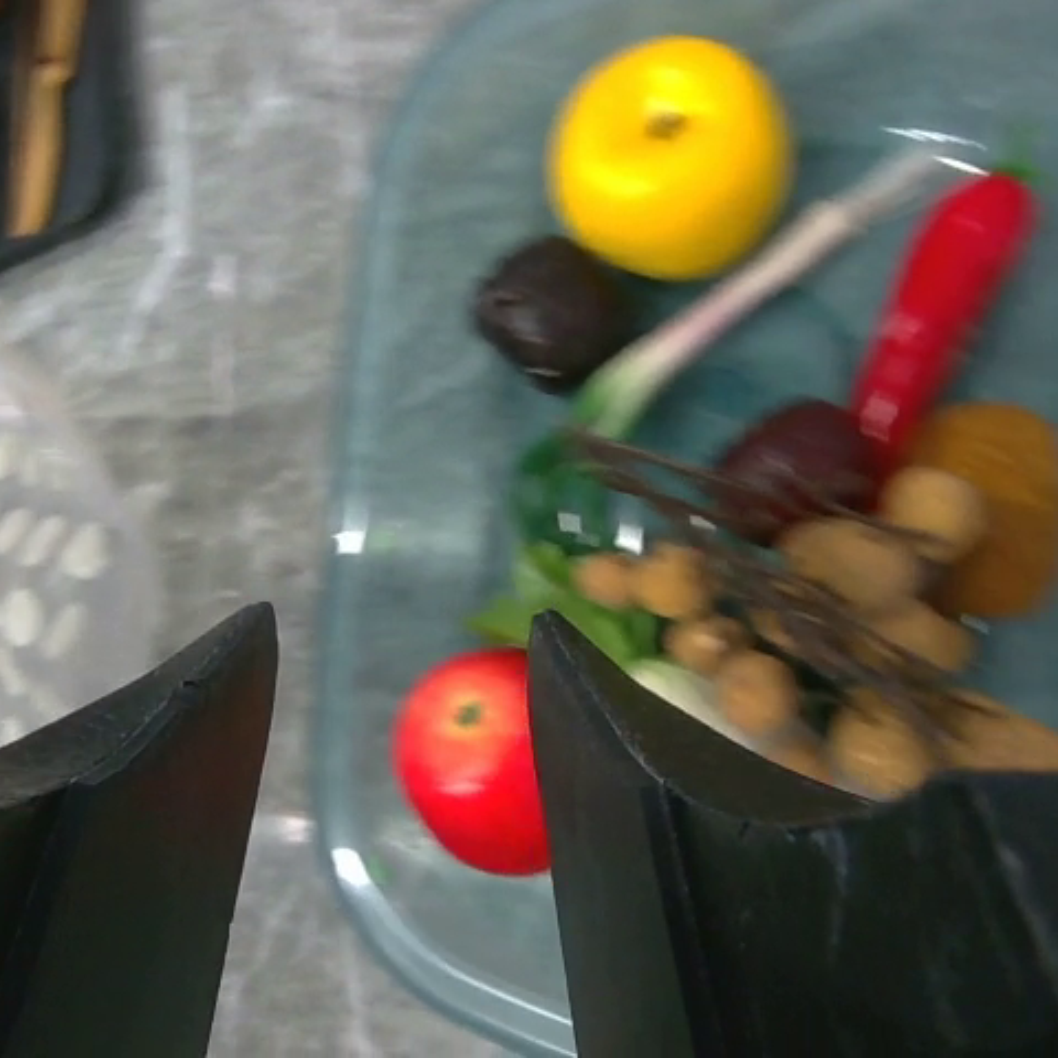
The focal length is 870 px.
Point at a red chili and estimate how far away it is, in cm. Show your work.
Position in the image: (970, 241)
Edges: (867, 432), (1006, 174)
Apparent size = sqrt((1006 - 867)^2 + (432 - 174)^2) = 293 px
True size: about 9.2 cm
Depth = focal length * true size / apparent size = 870 * 9.2 / 293 = 27.3 cm
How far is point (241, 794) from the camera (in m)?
0.126
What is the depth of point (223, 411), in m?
0.442
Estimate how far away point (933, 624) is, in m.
0.240
